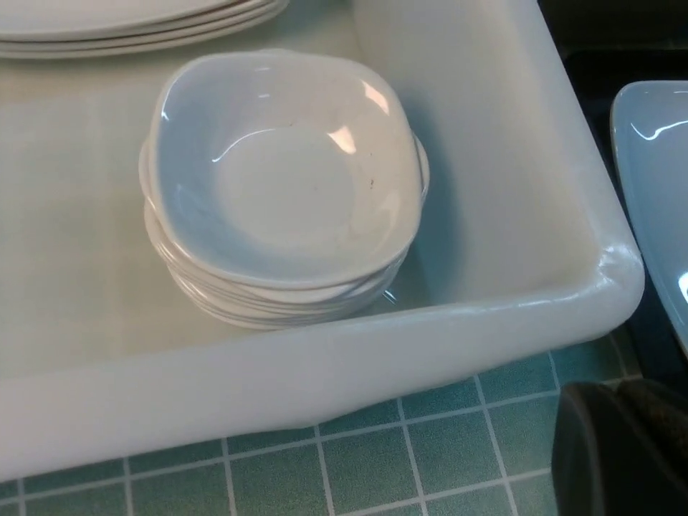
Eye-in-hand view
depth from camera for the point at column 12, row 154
0.376 m
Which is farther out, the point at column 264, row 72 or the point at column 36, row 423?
The point at column 264, row 72
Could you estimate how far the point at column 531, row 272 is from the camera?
0.283 m
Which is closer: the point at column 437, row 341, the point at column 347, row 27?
The point at column 437, row 341
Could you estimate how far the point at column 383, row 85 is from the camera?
0.321 m
